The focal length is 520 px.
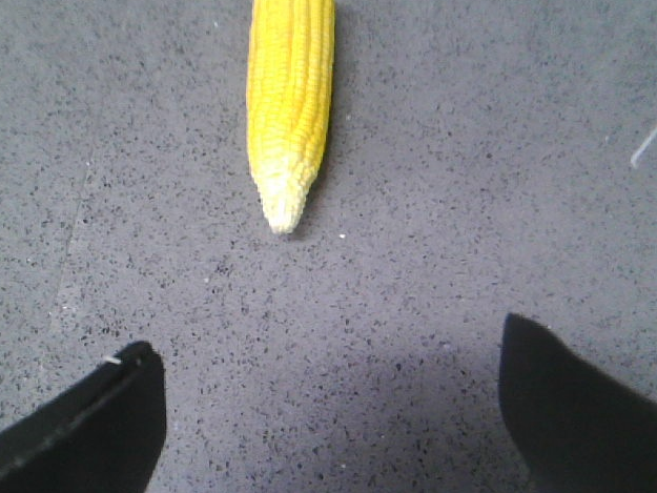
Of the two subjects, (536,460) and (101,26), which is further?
(101,26)

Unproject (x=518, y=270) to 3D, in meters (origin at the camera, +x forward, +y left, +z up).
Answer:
(0.277, -0.101, -0.013)

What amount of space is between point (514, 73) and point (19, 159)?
0.311 metres

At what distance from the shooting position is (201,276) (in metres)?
0.275

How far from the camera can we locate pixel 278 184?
0.261 metres

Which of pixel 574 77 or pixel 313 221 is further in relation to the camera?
pixel 574 77

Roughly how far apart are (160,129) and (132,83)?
1.70 inches

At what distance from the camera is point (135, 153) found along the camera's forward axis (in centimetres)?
30.9

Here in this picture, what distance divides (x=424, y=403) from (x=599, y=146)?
189 mm

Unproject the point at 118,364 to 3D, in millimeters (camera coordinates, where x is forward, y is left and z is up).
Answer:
(100, 40, -23)

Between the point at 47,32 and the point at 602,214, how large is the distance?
373 mm

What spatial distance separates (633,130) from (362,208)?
0.175 meters

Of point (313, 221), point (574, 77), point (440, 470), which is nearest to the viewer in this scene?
point (440, 470)

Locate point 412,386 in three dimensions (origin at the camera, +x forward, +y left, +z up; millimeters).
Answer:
(252, -40, -67)

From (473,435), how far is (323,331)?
85 millimetres

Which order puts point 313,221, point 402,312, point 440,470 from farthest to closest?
point 313,221
point 402,312
point 440,470

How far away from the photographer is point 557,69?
338mm

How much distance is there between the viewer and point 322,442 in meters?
0.241

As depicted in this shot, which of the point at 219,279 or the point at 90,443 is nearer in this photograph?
the point at 90,443

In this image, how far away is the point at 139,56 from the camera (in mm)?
342

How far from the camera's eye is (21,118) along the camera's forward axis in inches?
12.58

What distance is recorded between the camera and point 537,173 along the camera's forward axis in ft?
0.996

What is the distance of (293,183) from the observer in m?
0.262
